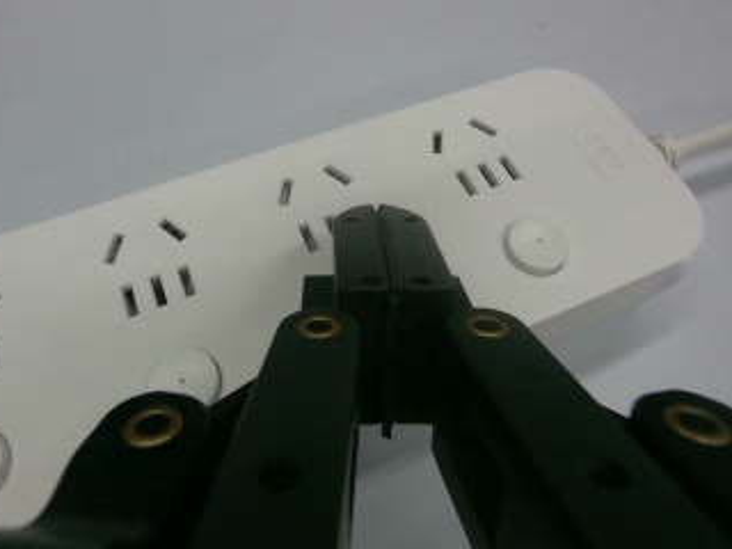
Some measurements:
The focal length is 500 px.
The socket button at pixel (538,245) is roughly 15 mm across.
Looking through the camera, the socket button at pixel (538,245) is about 118 mm away.
